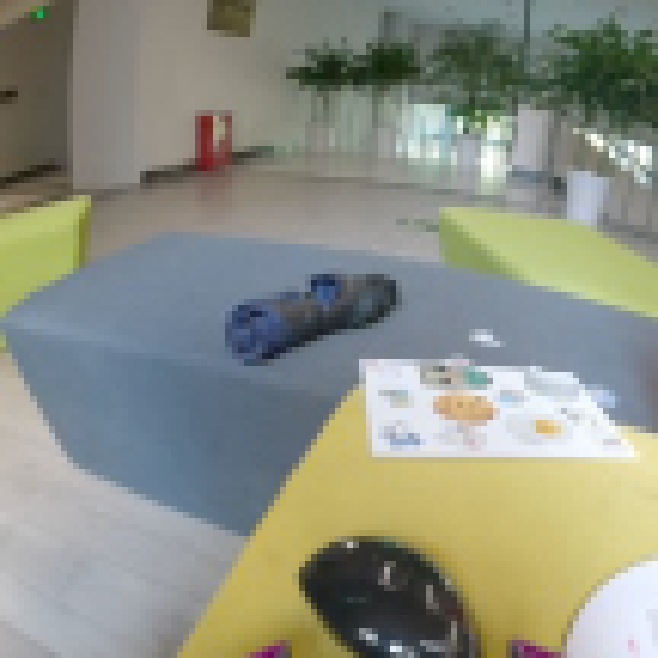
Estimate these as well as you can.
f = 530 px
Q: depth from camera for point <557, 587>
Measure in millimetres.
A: Approximately 247 mm
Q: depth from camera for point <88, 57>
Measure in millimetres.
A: Approximately 4176 mm
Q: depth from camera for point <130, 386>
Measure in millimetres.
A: Approximately 691 mm
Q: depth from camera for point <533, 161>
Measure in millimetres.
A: Approximately 4925 mm
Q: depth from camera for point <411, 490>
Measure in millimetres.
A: Approximately 326 mm
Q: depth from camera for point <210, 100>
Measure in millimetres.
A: Approximately 5036 mm
